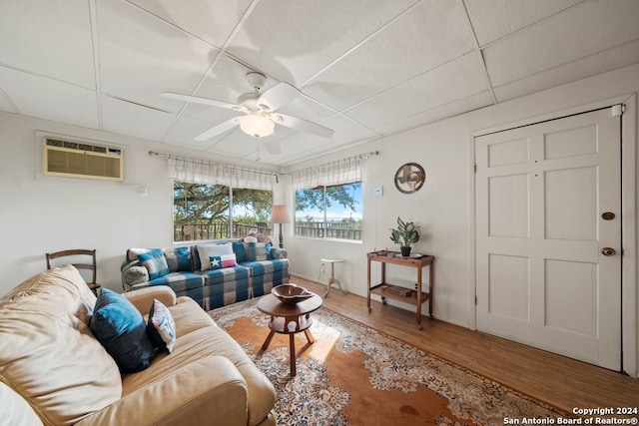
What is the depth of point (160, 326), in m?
1.415
